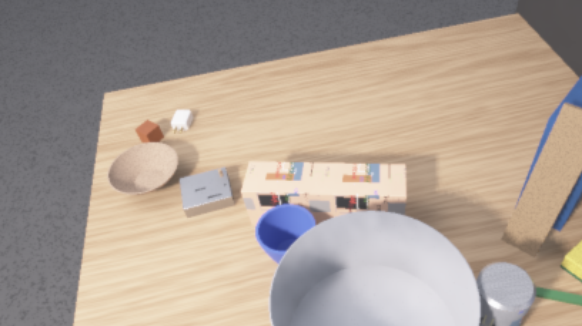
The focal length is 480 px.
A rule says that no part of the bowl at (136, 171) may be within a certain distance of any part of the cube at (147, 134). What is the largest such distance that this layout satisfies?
33 mm.
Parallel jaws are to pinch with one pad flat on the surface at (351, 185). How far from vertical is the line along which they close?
0°.
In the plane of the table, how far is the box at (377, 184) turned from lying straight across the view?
8°.
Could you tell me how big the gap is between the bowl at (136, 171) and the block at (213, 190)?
13 mm.
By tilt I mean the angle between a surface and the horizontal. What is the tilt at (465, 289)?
89°.
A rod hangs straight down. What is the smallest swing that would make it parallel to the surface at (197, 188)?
90°.
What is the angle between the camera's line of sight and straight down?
44°.
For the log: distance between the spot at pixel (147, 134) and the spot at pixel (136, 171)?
80 mm.
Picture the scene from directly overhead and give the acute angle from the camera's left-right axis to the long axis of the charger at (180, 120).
82°.
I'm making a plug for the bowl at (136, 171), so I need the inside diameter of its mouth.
120 mm.
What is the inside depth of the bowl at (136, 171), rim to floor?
35 mm.
